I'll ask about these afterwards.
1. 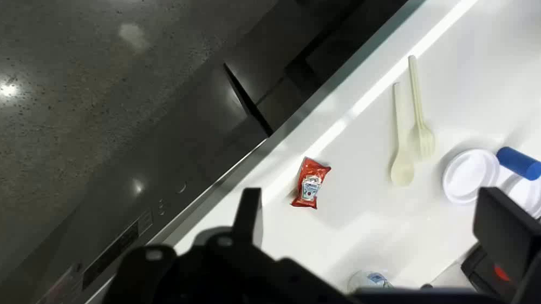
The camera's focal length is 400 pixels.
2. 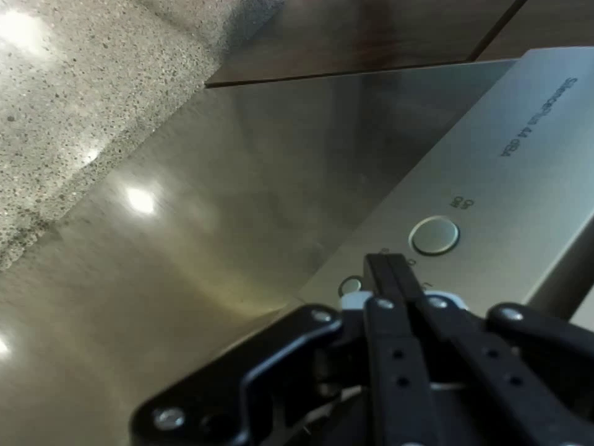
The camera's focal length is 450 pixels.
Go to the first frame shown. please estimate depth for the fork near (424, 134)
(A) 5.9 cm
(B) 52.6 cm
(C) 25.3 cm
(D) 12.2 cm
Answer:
B
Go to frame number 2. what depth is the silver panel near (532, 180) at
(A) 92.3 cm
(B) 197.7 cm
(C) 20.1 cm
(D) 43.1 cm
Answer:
C
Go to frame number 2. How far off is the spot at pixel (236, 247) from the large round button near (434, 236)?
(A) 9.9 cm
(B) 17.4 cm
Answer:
B
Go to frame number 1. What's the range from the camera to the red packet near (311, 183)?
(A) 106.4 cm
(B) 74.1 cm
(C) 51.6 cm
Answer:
C
